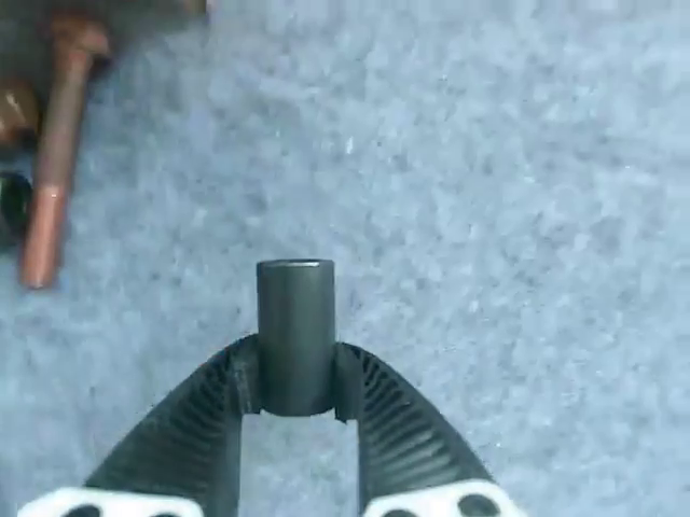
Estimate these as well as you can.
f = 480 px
Okay, how far behind the short black sleeve at pixel (293, 322) does the surface at (94, 378) sit?
Answer:
Close to 39 millimetres.
Depth to the surface at (353, 138), please.
Answer:
About 145 millimetres from the camera.
Estimate how far from the lens the surface at (242, 57) is.
Answer:
Its depth is about 140 millimetres.
Say how far the surface at (242, 57) is from the surface at (353, 138).
Answer:
approx 39 millimetres
